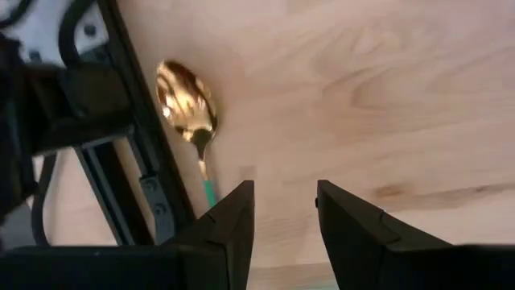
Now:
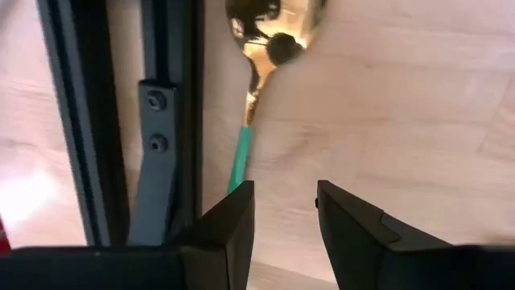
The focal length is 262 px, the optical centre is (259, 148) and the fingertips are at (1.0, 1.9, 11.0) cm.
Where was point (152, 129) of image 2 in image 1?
[154, 202]
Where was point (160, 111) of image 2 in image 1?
[154, 190]
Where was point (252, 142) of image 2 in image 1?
[214, 188]
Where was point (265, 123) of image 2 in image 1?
[216, 175]
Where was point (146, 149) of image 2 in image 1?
[155, 215]
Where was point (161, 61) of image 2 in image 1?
[147, 163]
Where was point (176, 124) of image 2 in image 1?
[165, 194]
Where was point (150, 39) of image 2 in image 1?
[137, 154]
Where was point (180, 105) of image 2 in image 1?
[163, 182]
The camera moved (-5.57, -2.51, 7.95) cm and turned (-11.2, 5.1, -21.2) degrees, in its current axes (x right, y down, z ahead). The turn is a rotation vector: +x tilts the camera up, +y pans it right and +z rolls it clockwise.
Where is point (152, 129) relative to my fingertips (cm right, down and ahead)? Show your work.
Same point in image 1: (154, 202)
Lens distortion: small, but there's too little parallax to triangulate reliably
Depth by eye ≈ 12.6 cm
Right of the camera = (x − centre x) × depth / focal length = (152 − 259) × 12.6 / 262 = -5.1 cm
Down from the camera = (y − centre y) × depth / focal length = (129 − 148) × 12.6 / 262 = -0.9 cm
From the fingertips = (right, down, depth) − fingertips = (-5.1, -0.9, 12.6) − (1.0, 1.9, 11.0) = (-6.1, -2.8, 1.6) cm
Between the fingers? no
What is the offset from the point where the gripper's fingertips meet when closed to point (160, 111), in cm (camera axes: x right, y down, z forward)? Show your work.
Same point in image 1: (154, 190)
Lens distortion: small
Without the rotation = (154, 190) rotated by (11.2, -5.1, 21.2) degrees = (127, 93)
Disparity in x = 127 − 160 = -33 px
Pixels from centre = 127 − 259 = -132 px
Depth = (focal length × move right − pixels from centre × move ahead) / disparity = (262 × (-5.57) − (-132) × 7.95) / (-33) = (-1459.34 − (-1049.4)) / (-33) = -409.94 / (-33) = 12.4 cm
Right of the camera = (x − centre x) × depth / focal length = (160 − 259) × 12.4 / 262 = -4.7 cm
Down from the camera = (y − centre y) × depth / focal length = (111 − 148) × 12.4 / 262 = -1.8 cm
From the fingertips = (right, down, depth) − fingertips = (-4.7, -1.8, 12.4) − (1.0, 1.9, 11.0) = (-5.7, -3.7, 1.4) cm
Between the fingers? no
